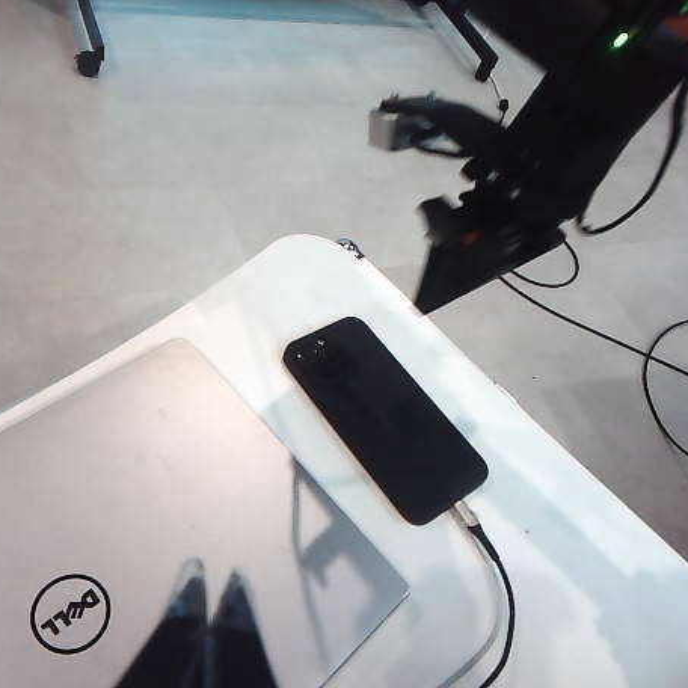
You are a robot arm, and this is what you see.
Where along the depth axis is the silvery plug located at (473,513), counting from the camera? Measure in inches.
18.6 inches
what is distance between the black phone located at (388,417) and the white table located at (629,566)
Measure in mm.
195 millimeters
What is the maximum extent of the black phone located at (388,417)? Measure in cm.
16.1 centimeters
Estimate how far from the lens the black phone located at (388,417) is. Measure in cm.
49.6 centimeters
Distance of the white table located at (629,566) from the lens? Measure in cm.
48.1 centimeters
